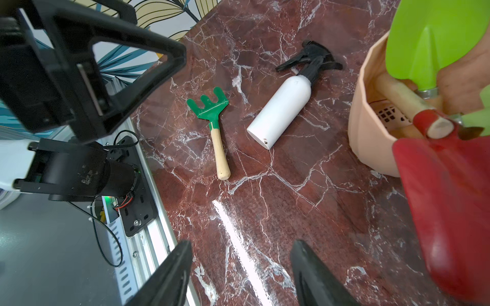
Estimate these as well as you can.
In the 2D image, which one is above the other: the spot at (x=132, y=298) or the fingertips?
the fingertips
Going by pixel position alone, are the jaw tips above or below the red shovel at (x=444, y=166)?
below
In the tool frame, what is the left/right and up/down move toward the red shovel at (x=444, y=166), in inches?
right: 5.4 in, then up: 1.1 in
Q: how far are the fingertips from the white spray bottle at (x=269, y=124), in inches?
7.4 in
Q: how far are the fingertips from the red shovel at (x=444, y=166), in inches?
5.7 in
